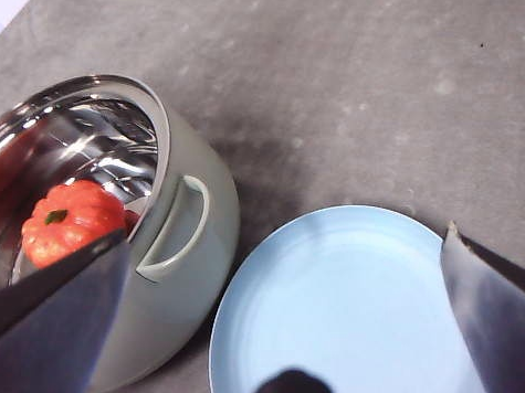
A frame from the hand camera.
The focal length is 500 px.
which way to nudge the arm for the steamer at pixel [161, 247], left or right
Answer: That's left.
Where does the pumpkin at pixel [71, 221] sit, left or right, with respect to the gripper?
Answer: My answer: left.
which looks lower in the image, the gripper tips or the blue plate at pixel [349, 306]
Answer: In the image, the blue plate at pixel [349, 306] appears lower than the gripper tips.
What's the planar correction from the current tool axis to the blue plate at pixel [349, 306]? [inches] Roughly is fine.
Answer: Go 2 inches to the right and 7 inches down.
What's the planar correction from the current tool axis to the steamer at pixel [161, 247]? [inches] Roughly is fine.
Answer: The alignment correction needed for the steamer at pixel [161, 247] in the gripper frame is 3 inches to the left and 4 inches down.
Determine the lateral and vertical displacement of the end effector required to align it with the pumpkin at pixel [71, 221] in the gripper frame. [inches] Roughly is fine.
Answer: Aligning the claw with the pumpkin at pixel [71, 221] in the tool frame takes 7 inches to the left and 5 inches down.
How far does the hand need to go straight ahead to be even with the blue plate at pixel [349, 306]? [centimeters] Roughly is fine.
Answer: 19 centimeters more.
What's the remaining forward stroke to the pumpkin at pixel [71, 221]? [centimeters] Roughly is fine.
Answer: Approx. 23 centimeters.
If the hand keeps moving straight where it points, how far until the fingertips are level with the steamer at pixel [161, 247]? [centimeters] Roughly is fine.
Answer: Close to 17 centimeters.
